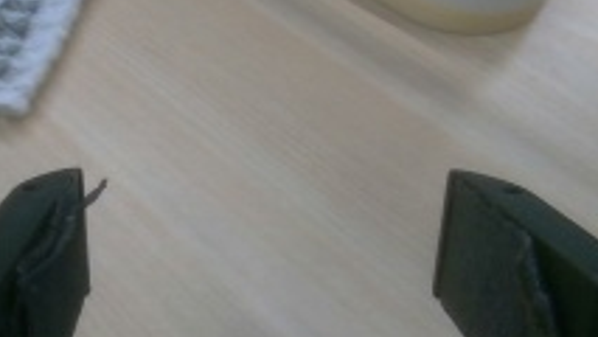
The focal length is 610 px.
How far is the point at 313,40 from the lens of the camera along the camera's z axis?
0.206 metres

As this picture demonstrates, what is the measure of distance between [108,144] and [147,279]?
4.5cm

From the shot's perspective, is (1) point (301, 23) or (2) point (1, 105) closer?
(2) point (1, 105)

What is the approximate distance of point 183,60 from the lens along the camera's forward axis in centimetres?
19.6

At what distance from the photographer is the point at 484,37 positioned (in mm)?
216

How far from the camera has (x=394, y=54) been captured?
207 millimetres

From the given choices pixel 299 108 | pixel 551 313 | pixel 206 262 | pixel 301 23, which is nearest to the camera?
pixel 551 313

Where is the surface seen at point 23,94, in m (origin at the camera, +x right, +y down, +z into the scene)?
(-0.085, -0.023, 0.179)

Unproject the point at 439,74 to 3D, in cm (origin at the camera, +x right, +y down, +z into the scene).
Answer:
(4.4, -3.0, 20.3)

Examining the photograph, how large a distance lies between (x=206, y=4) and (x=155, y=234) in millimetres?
92

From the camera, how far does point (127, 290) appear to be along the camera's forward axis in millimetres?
149

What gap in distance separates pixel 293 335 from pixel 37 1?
13.9 cm

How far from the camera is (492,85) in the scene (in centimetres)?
20.3

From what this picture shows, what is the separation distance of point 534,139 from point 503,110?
1.2 cm

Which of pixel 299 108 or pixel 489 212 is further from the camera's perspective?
pixel 299 108

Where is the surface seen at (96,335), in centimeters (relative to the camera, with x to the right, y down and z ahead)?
(-4.9, 4.0, 14.2)

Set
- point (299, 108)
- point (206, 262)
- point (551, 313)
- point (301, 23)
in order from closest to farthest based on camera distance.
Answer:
point (551, 313) → point (206, 262) → point (299, 108) → point (301, 23)

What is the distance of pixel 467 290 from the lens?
9.9 centimetres

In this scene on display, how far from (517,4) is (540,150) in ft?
0.165

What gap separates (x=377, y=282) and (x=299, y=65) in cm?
7.6

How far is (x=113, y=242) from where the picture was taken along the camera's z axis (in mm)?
156

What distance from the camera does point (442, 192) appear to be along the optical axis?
178 mm

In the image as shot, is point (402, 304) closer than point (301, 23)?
Yes
